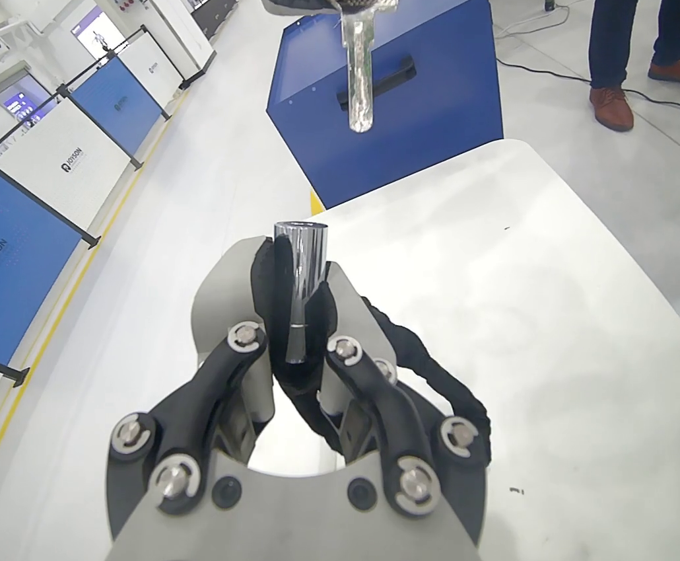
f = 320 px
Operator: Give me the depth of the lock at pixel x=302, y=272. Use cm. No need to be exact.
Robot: 10 centimetres
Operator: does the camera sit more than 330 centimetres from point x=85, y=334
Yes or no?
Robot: no
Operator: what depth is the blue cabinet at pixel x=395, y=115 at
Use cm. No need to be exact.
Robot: 61 centimetres
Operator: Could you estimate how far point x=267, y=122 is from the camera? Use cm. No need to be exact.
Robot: 273 centimetres
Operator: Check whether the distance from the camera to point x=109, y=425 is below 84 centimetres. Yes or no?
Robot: no
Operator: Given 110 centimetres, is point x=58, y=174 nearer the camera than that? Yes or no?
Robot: no
